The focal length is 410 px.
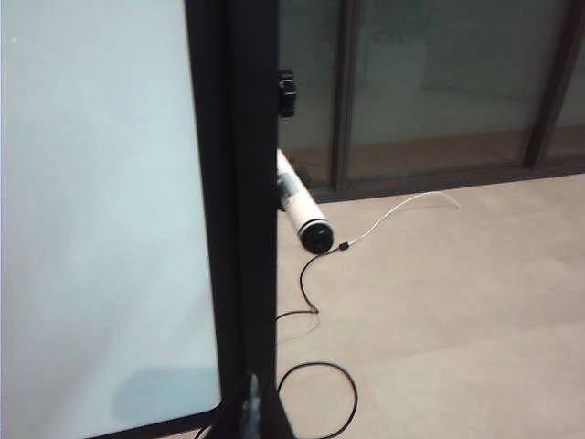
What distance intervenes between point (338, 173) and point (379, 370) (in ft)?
3.275

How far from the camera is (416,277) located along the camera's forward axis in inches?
59.40

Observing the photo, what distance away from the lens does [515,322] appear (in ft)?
4.341

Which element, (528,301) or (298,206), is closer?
(298,206)

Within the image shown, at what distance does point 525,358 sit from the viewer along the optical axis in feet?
3.929

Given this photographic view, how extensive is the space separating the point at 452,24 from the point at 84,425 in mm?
1857

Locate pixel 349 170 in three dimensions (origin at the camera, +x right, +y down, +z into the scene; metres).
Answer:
(0.245, -0.224, 1.957)

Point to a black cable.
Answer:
(356,397)

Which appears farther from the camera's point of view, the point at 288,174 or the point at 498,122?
the point at 498,122

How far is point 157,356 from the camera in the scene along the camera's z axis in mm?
262

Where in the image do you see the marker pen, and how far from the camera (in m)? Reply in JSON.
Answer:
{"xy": [302, 206], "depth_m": 0.198}

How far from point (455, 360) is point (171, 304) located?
1.131 m

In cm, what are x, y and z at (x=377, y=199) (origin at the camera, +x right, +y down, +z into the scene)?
(38.7, -8.9, 202.7)

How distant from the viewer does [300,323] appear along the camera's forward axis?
4.286ft

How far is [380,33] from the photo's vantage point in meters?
1.641

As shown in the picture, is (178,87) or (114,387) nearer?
(178,87)

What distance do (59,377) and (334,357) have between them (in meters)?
1.024

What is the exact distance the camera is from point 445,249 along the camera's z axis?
5.474 feet

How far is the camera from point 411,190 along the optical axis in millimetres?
2073
